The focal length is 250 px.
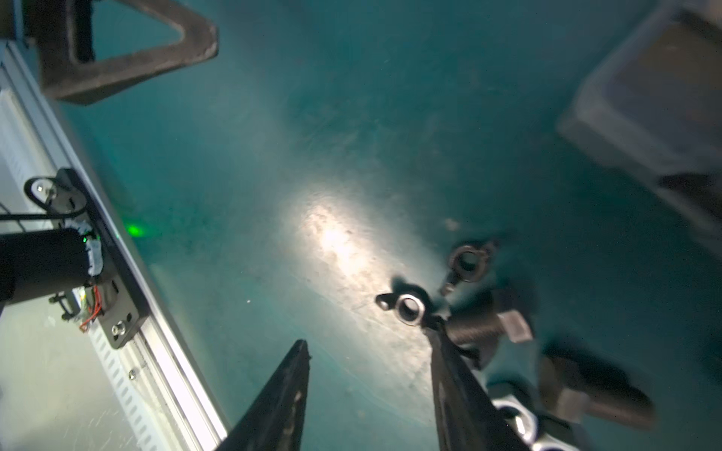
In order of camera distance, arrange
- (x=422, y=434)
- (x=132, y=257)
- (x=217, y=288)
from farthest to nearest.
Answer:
1. (x=132, y=257)
2. (x=217, y=288)
3. (x=422, y=434)

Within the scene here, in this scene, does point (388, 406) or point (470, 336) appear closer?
point (470, 336)

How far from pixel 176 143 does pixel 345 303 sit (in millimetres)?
203

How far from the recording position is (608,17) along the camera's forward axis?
118mm

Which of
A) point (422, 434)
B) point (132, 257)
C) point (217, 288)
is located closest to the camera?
point (422, 434)

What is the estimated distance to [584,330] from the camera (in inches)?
5.06

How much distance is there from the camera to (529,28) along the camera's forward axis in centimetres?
12.9

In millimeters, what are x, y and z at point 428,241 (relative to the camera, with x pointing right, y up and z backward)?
(42, -13, -154)

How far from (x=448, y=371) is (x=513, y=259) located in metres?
0.080

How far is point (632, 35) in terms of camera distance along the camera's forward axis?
0.115m

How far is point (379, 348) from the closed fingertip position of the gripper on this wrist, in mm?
81

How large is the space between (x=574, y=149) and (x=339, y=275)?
14.9cm

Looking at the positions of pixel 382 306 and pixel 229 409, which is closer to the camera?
pixel 382 306

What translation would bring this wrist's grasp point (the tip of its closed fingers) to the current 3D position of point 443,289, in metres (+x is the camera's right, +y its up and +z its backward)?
(0.046, 0.011, -0.057)

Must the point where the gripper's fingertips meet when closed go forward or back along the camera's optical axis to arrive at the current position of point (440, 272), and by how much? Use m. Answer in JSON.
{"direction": "forward", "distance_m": 0.058}

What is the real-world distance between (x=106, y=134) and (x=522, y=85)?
1.248ft

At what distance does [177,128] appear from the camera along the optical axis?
0.228m

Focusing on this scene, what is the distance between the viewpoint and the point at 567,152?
0.415 feet

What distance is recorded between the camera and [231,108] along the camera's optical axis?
204 millimetres

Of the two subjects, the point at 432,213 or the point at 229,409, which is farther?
the point at 229,409

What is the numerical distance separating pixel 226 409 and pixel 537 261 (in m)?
0.272

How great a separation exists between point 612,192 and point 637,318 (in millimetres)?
58

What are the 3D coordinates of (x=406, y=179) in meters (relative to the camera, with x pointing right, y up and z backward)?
(0.029, 0.023, -0.156)

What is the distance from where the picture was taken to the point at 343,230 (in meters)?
0.174

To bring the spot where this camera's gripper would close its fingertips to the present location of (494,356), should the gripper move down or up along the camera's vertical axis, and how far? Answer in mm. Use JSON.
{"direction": "down", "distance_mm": 22}

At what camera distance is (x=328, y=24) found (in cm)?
16.9

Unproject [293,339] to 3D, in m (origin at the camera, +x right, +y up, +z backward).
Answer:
(-0.051, -0.087, -0.195)
